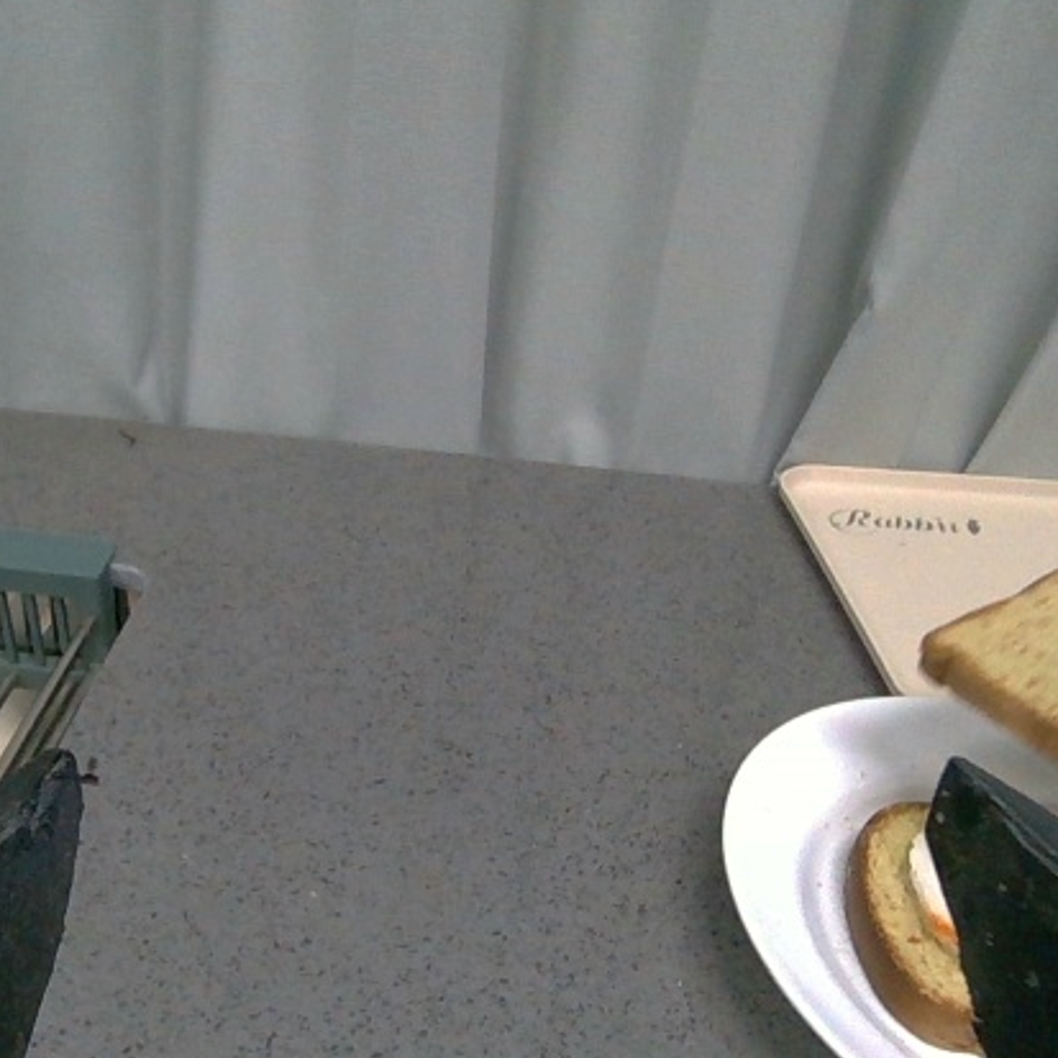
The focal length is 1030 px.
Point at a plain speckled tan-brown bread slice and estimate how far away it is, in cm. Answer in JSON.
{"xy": [918, 979], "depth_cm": 34.8}
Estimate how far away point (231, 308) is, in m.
0.666
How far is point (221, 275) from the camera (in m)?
0.654
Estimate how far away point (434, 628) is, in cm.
54.0
